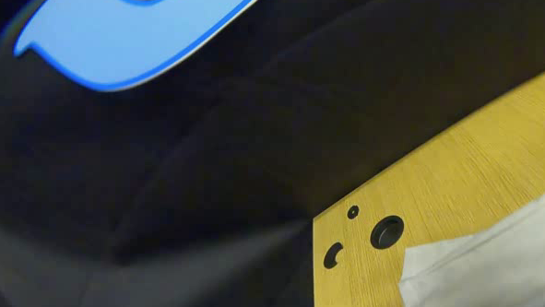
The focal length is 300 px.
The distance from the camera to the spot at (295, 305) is 50.4 centimetres.
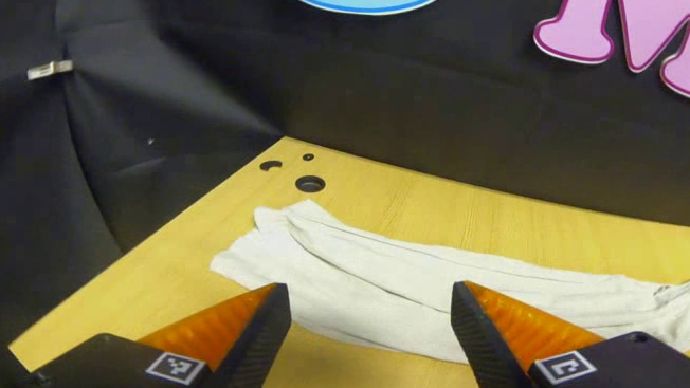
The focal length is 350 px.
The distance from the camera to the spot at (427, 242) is 49.6 centimetres.
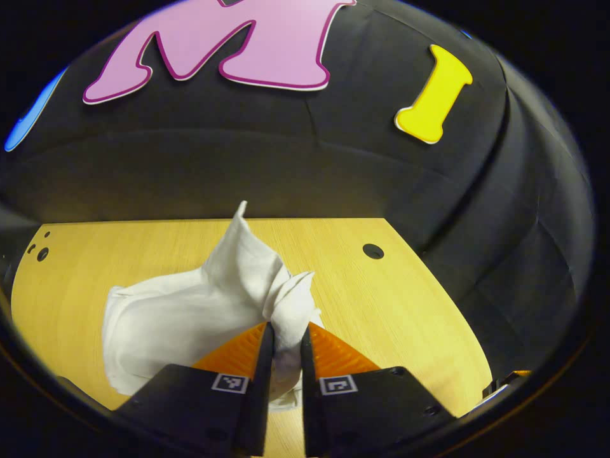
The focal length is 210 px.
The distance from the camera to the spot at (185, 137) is 22.5 centimetres.
